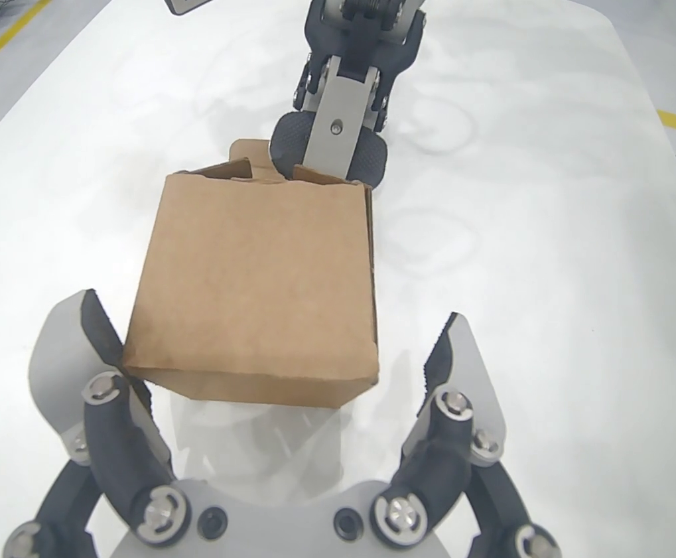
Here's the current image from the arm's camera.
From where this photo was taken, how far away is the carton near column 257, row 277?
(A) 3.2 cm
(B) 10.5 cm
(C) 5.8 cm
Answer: B
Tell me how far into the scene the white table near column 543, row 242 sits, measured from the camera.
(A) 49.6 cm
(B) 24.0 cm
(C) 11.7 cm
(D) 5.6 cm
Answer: B
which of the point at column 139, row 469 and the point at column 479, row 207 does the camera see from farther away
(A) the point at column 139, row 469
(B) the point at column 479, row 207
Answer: B
